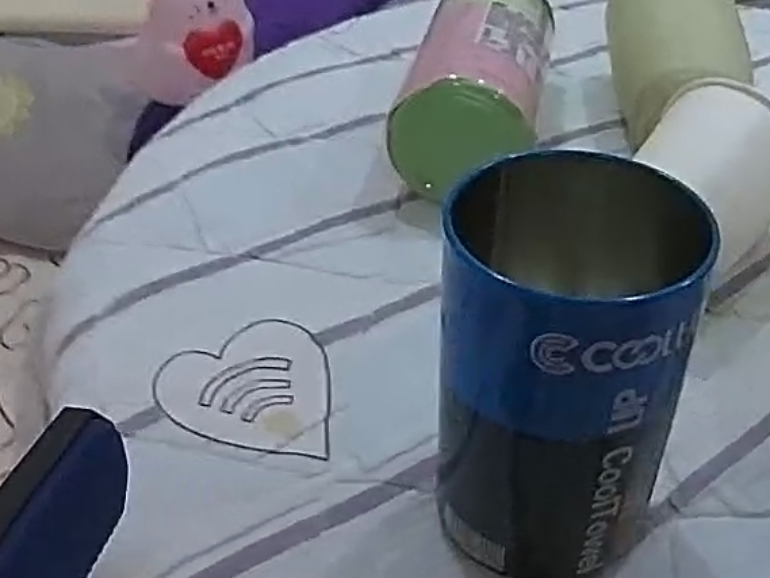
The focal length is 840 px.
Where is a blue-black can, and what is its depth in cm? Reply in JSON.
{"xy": [575, 257], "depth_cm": 22.9}
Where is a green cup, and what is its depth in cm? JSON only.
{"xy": [673, 14], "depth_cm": 41.7}
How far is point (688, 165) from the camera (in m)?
0.313
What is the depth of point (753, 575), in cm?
22.3
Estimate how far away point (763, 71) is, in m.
0.508
